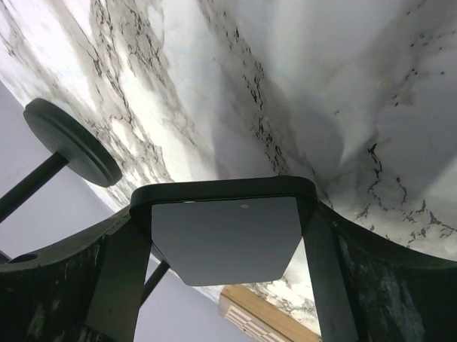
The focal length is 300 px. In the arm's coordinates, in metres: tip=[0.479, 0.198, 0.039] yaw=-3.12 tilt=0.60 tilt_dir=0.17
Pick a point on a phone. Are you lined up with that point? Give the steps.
Phone: pixel (222, 232)
Spot straight below the gripper: (229, 201)
Gap right in the image ≈ 0.007 m (measured parallel to the ground, though from here the point appears left of the landing spot)
Gap up in the image ≈ 0.003 m
Image right, in the arm's axes = (cos(yaw), sin(yaw)) = (cos(-3.12), sin(-3.12)) = (-1.000, -0.022)
Image up, in the arm's axes = (-sin(yaw), cos(yaw)) = (0.022, -1.000)
Move = gap right × image right + gap up × image up = 0.007 × (-1.000, -0.022) + 0.003 × (0.022, -1.000) = (-0.007, -0.003) m
Target = tip + move = (0.479, 0.198) + (-0.007, -0.003) = (0.472, 0.195) m
Distance to move = √((-0.007)² + (-0.003)²) = 0.008 m
Lined up (within 0.02 m)? 0.008 < 0.02, so yes
